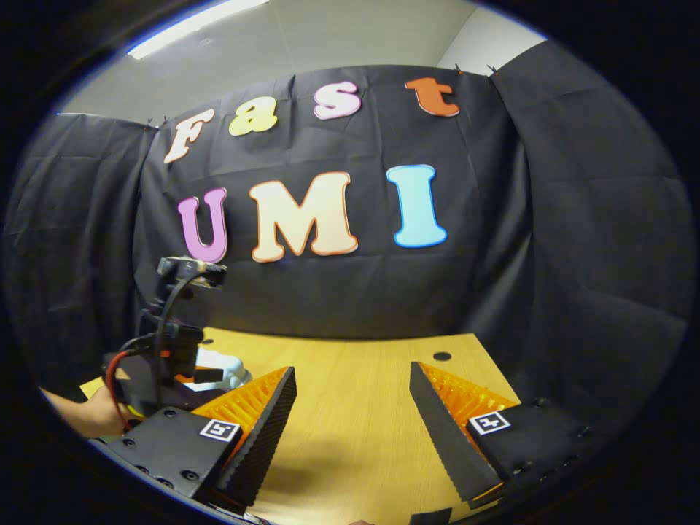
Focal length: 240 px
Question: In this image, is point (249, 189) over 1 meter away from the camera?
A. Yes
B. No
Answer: B

